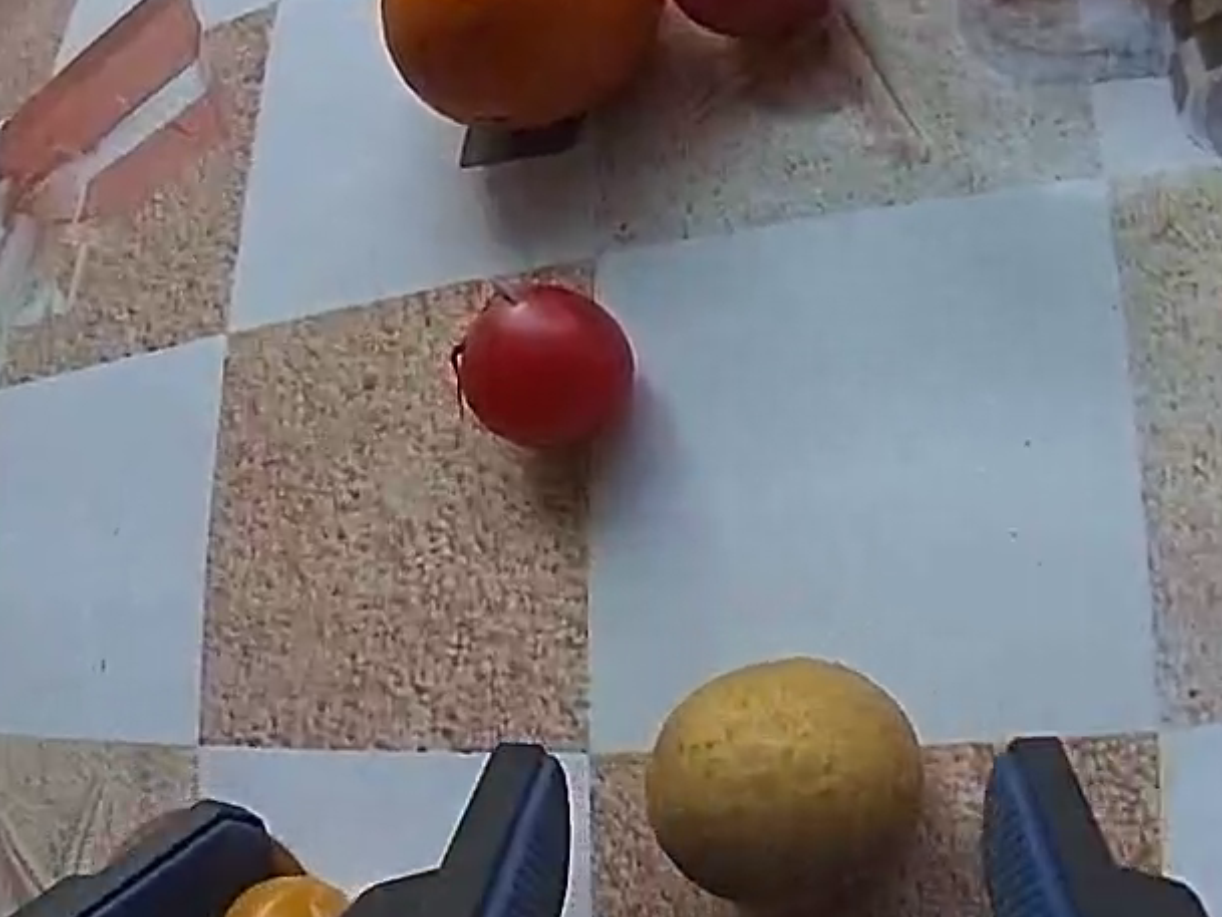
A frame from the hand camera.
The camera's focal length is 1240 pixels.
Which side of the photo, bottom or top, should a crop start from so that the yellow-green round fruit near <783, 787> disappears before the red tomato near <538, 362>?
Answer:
Bottom
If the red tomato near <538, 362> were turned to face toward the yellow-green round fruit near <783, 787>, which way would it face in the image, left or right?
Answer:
Right
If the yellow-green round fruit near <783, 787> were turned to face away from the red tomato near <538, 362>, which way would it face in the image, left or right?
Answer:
Right
